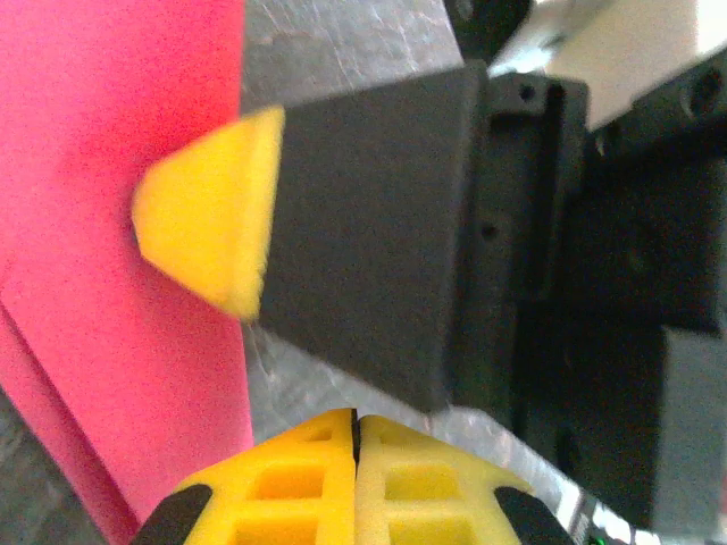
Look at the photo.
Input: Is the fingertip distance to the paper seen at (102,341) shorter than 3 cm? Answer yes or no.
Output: no
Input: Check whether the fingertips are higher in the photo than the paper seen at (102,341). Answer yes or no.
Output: no
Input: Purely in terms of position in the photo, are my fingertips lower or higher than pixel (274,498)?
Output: higher
